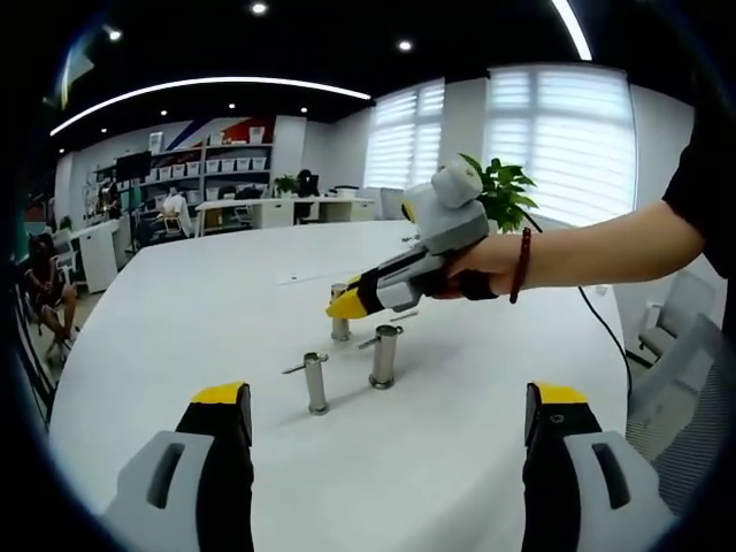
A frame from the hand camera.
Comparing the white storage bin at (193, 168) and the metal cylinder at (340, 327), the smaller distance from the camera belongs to the metal cylinder.
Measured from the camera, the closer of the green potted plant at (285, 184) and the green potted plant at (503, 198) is the green potted plant at (503, 198).
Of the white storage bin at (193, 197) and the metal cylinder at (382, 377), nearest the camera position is the metal cylinder.
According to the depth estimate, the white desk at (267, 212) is 262.5 cm from the camera.
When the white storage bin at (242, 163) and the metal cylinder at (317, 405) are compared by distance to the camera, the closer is the metal cylinder.
